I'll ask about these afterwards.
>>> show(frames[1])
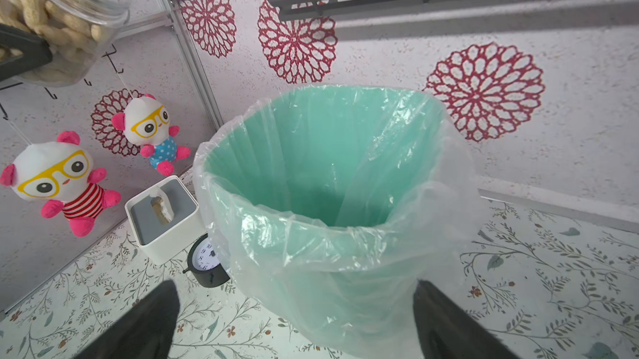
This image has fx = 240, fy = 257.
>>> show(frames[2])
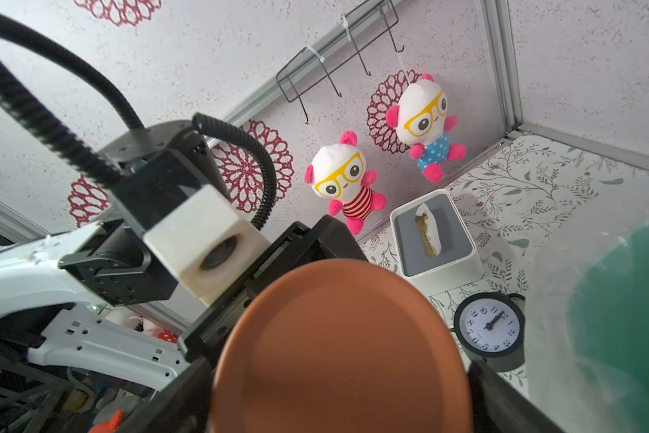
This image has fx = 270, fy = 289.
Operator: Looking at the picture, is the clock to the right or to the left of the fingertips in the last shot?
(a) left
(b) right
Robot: b
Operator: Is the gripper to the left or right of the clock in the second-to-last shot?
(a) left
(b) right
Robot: b
